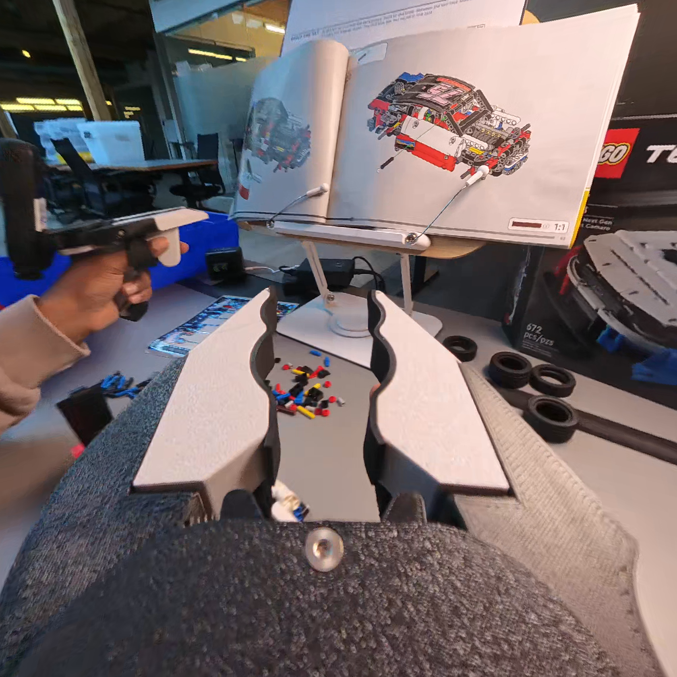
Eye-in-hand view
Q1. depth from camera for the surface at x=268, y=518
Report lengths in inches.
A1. Approximately 9.0 inches

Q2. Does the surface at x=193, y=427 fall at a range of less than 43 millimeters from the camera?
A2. No

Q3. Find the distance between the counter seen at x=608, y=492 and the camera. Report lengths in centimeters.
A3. Approximately 27.8 centimeters

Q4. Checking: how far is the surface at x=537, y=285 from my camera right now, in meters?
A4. Approximately 0.387 meters

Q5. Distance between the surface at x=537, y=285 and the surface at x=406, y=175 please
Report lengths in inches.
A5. Approximately 7.9 inches

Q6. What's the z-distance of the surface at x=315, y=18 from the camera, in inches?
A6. Approximately 14.7 inches

